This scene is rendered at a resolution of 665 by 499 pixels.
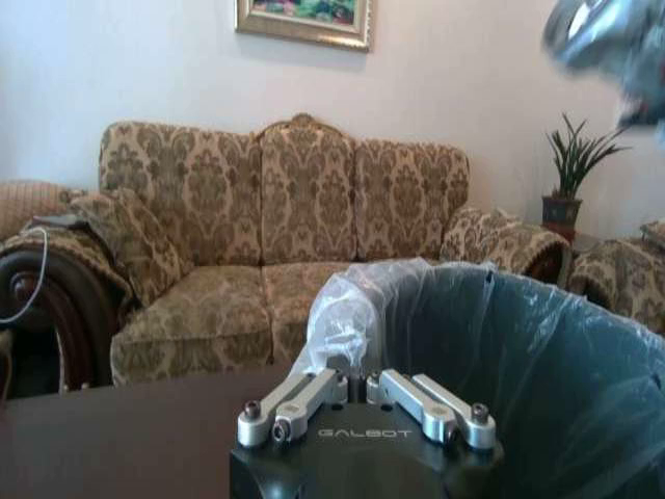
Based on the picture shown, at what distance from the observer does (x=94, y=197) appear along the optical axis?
1.17 meters

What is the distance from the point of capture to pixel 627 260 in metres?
1.40

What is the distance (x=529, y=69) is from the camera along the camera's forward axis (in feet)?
8.19

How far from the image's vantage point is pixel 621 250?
1421 millimetres

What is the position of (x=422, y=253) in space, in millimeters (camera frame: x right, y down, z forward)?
(508, 0, 2027)

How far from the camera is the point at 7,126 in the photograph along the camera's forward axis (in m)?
1.66

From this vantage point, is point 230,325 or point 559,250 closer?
point 230,325

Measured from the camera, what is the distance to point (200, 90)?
6.202ft

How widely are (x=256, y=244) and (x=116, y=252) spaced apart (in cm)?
66.7

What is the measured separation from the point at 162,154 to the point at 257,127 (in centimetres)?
57.7

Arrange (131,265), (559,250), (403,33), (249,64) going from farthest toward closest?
(403,33) → (249,64) → (559,250) → (131,265)

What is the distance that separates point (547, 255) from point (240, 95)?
1.75m

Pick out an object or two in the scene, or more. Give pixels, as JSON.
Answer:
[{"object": "bunched bag", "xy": [347, 313]}]

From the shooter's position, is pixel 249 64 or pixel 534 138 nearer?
pixel 249 64

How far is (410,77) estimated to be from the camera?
7.355 feet

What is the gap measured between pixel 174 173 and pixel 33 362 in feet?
2.60

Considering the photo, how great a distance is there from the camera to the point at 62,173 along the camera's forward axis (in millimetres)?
1760

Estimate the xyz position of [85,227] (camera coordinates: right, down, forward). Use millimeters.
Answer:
(-911, -70, 1206)
